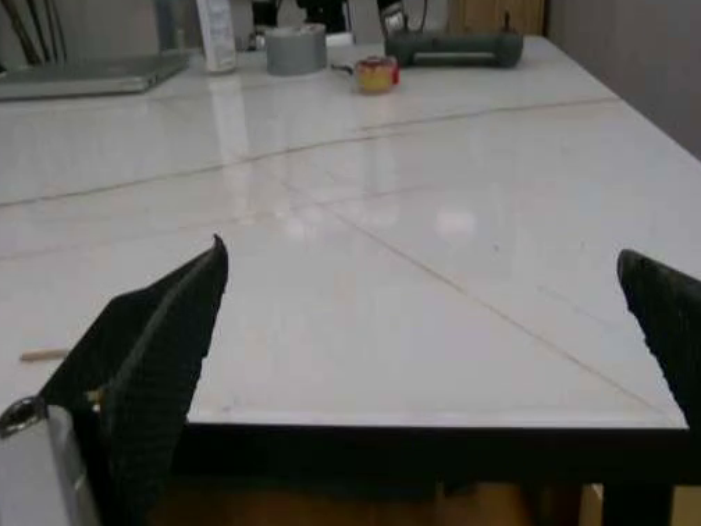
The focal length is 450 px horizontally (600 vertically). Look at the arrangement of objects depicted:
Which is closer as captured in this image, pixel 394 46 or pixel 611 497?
pixel 611 497

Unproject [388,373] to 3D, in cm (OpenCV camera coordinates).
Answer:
(2.1, 4.5, 24.3)

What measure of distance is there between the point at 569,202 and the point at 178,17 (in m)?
2.087

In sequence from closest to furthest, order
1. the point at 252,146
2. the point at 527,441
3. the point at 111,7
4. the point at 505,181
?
1. the point at 527,441
2. the point at 505,181
3. the point at 252,146
4. the point at 111,7

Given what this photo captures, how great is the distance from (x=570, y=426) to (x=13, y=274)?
397 millimetres

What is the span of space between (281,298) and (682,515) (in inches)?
35.98

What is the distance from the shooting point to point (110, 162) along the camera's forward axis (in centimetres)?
52.0

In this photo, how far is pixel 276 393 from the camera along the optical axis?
0.790 feet

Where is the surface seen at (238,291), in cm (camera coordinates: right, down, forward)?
(-7.6, 1.4, 31.2)

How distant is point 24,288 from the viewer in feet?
1.116

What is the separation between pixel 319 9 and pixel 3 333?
2.763 ft

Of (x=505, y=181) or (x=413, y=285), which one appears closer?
(x=413, y=285)

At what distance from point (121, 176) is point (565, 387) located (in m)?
0.456

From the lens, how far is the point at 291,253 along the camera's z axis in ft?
1.115

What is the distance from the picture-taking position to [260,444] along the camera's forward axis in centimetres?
23.3

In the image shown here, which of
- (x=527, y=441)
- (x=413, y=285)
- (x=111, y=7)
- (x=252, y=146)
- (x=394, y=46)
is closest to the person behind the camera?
(x=527, y=441)

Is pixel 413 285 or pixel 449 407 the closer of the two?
pixel 449 407

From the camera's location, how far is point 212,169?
18.88 inches

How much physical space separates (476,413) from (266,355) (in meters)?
0.119

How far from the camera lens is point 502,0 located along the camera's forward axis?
6.720 feet

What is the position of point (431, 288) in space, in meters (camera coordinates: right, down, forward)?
(0.054, 0.012, 0.292)

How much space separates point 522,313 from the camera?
0.267 meters

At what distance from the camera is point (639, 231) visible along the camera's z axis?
317 mm
